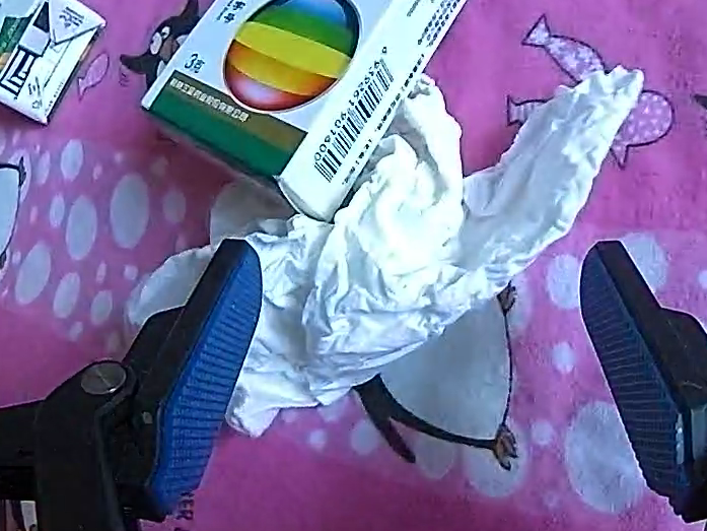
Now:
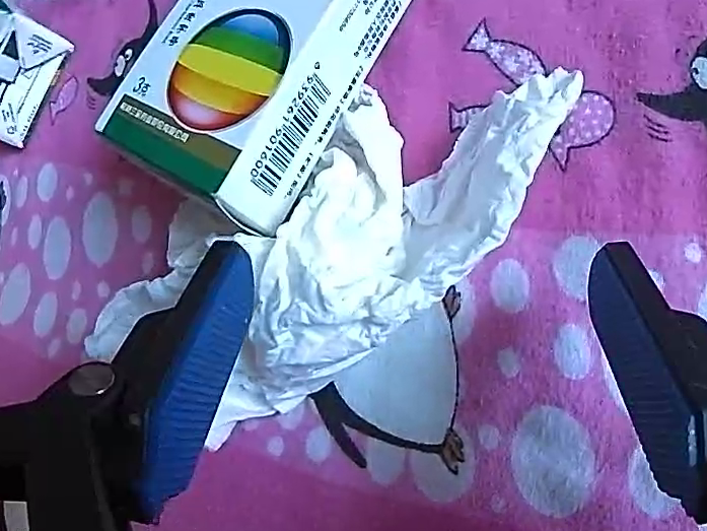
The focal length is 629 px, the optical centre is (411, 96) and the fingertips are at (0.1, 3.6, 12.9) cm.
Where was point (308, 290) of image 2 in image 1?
[369, 277]
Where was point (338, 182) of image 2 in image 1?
[399, 169]
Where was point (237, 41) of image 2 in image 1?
[301, 21]
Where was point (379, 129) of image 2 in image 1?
[439, 118]
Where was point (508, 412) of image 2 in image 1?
[563, 408]
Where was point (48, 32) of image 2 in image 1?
[80, 6]
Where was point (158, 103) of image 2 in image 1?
[214, 80]
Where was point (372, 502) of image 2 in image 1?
[420, 497]
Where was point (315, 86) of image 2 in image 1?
[381, 72]
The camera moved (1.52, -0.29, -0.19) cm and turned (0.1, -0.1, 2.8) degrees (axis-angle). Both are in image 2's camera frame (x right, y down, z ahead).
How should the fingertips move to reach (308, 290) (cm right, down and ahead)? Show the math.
In image 1: (369, 277)
Lens distortion: small
Without the rotation = (369, 277) rotated by (-0.1, 0.1, -2.8) degrees = (379, 280)
Parallax in x = 379 − 308 = 71 px
Pixels from centre = 379 − 411 = -32 px
Depth = (focal length × move right − pixels from centre × move ahead) ÷ parallax = (629 × 1.52 − (-32) × (-0.19)) ÷ 71 = (956.08 − 6.08) ÷ 71 = 950 ÷ 71 = 13.4 cm
Right of the camera ≈ -2.3 cm
Down from the camera ≈ 4.3 cm
Offset = (right, down, depth) − fingertips = (-2.3, 4.3, 13.4) − (0.1, 3.6, 12.9) = (-2.4, 0.7, 0.5) cm
Would closing now pinch that exact spot? maybe
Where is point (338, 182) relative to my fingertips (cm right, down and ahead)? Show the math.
In image 1: (399, 169)
Lens distortion: small
Without the rotation = (399, 169) rotated by (-0.1, 0.1, -2.8) degrees = (404, 171)
Parallax in x = 404 − 338 = 66 px
Pixels from centre = 404 − 411 = -7 px
Depth = (focal length × move right − pixels from centre × move ahead) ÷ parallax = (629 × 1.52 − (-7) × (-0.19)) ÷ 66 = (956.08 − 1.33) ÷ 66 = 954.75 ÷ 66 = 14.5 cm
Right of the camera = (x − centre x) × depth ÷ focal length = (338 − 411) × 14.5 ÷ 629 = -1.7 cm
Down from the camera = (y − centre y) × depth ÷ focal length = (182 − 96) × 14.5 ÷ 629 = 2.0 cm
Offset = (right, down, depth) − fingertips = (-1.7, 2.0, 14.5) − (0.1, 3.6, 12.9) = (-1.8, -1.6, 1.6) cm
Would closing now pinch that exact spot? no
